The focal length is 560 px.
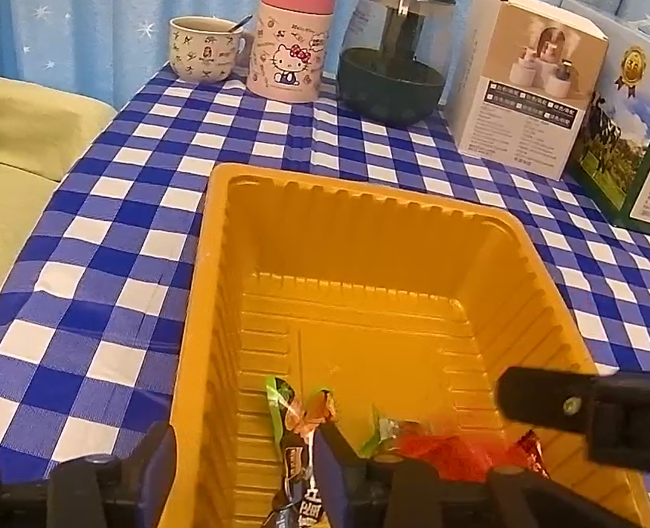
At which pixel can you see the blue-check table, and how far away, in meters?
(114, 187), 0.408 meters

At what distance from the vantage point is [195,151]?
0.48 metres

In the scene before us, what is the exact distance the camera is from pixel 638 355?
0.40 meters

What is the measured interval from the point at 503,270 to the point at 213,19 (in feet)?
1.54

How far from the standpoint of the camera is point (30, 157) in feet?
3.24

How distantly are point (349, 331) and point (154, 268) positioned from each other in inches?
5.18

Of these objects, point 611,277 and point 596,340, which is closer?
point 596,340

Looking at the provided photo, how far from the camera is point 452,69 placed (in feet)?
2.31

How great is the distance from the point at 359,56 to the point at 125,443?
50.5 cm

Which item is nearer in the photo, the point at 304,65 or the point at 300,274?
the point at 300,274

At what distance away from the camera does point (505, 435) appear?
0.996 ft

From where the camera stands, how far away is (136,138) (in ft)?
1.56

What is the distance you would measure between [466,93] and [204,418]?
20.23 inches

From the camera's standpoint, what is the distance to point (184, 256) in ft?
1.19

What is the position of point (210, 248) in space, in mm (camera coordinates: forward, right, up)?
(274, -57, 8)

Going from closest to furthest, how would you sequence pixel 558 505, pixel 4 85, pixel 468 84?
pixel 558 505, pixel 468 84, pixel 4 85

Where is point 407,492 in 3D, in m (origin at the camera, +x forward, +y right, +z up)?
(0.087, 0.015, -0.038)

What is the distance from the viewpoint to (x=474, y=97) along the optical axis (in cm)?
57.2
